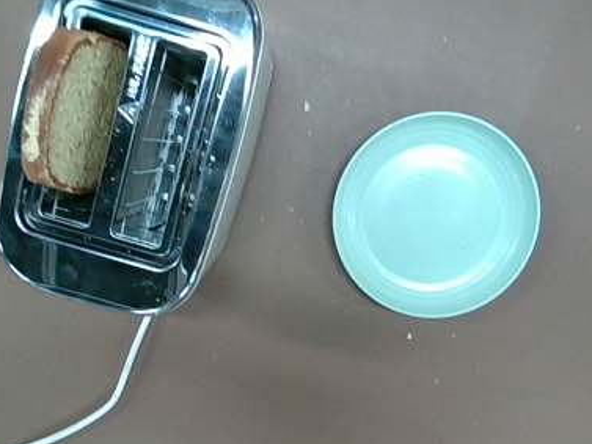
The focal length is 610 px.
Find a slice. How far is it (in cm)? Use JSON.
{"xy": [77, 77], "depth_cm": 38.1}
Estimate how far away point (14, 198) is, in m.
0.42
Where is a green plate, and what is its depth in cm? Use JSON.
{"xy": [435, 203], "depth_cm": 59.3}
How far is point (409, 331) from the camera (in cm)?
62.6
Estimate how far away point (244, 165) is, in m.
0.52
